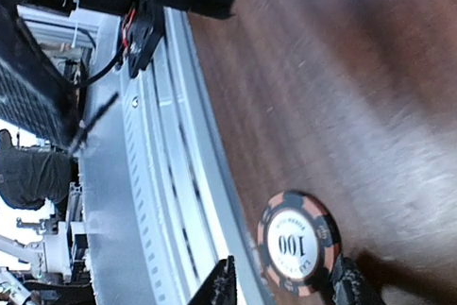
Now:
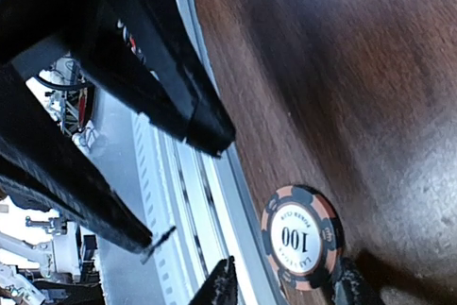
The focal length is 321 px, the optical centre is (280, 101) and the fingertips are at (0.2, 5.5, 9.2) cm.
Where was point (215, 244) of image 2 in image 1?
[202, 236]
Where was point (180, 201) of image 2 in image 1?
[169, 196]
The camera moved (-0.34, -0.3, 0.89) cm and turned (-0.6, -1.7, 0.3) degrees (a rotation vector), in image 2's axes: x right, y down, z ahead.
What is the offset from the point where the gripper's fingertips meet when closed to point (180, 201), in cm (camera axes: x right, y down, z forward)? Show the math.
In image 1: (169, 196)
Lens distortion: too large to triangulate
Estimated depth ≈ 19.1 cm
Right of the camera ≈ -6.3 cm
Down from the camera ≈ 6.3 cm
Offset = (right, down, depth) - fingertips = (-6.3, 6.3, 19.1) - (0.2, 5.5, 9.2) = (-6.5, 0.8, 9.9) cm
Would closing now pinch that exact spot? no
